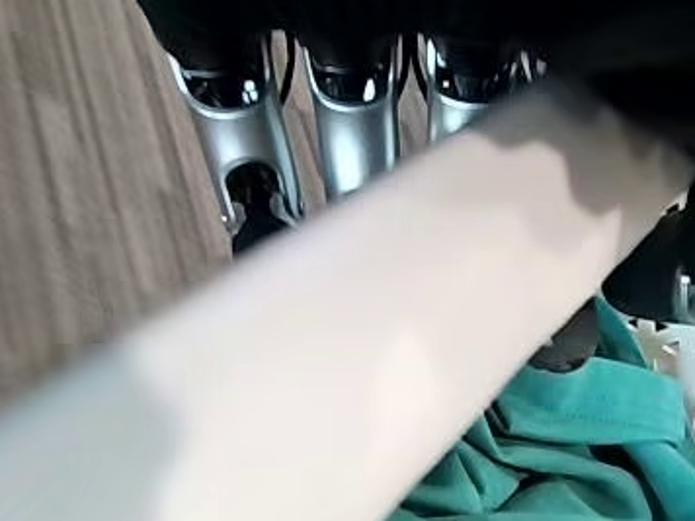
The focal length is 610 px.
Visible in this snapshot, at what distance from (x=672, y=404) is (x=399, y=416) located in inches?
6.29

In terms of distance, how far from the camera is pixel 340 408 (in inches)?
2.45

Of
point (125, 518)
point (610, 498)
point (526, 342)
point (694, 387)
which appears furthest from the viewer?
point (694, 387)

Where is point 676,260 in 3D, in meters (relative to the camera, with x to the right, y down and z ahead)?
(0.055, 0.000, 0.096)

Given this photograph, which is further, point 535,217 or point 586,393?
point 586,393

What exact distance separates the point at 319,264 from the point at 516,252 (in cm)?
2.5

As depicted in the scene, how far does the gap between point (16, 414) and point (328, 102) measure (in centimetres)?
7.5

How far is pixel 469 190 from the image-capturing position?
0.08 m

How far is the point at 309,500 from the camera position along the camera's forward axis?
0.194ft

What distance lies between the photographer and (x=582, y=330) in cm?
10.8

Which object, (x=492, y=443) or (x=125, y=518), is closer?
(x=125, y=518)

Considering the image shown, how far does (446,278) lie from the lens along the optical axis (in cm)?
7.0

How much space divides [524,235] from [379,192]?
0.02 m

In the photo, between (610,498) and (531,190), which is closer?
(531,190)

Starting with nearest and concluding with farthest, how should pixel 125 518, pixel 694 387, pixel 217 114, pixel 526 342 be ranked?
1. pixel 125 518
2. pixel 526 342
3. pixel 217 114
4. pixel 694 387

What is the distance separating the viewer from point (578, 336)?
0.351ft

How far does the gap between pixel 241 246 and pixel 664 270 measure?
7.6cm

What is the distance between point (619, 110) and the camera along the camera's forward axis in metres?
0.08

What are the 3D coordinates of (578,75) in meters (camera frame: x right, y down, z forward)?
(0.027, -0.022, 0.073)

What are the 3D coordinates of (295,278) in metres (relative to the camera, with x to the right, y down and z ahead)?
(-0.005, 0.002, 0.066)

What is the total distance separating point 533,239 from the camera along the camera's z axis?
7.6cm

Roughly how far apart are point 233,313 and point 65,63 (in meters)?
0.88

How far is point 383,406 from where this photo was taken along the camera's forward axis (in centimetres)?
6.4
